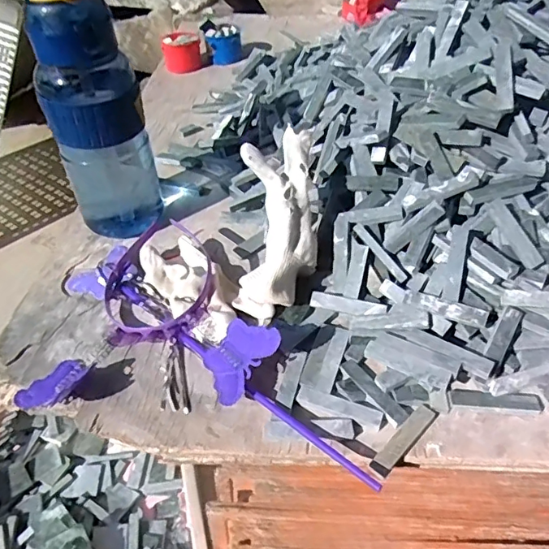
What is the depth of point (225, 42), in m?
0.84
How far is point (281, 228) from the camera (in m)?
0.42
